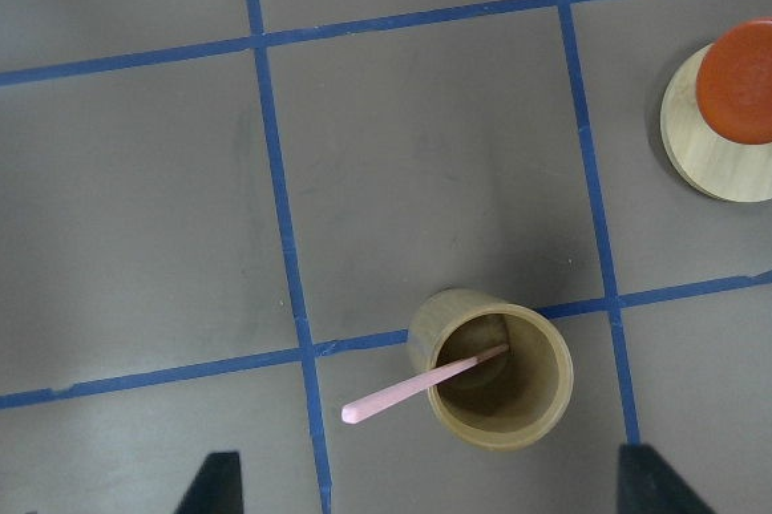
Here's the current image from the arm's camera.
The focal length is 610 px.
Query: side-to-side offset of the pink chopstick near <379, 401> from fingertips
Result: left: 0.013 m
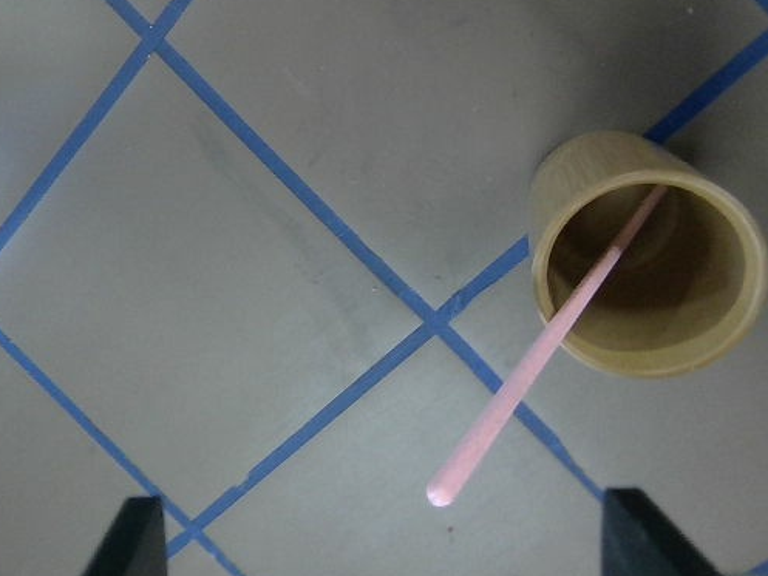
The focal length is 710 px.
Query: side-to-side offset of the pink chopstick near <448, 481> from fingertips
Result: right: 0.025 m
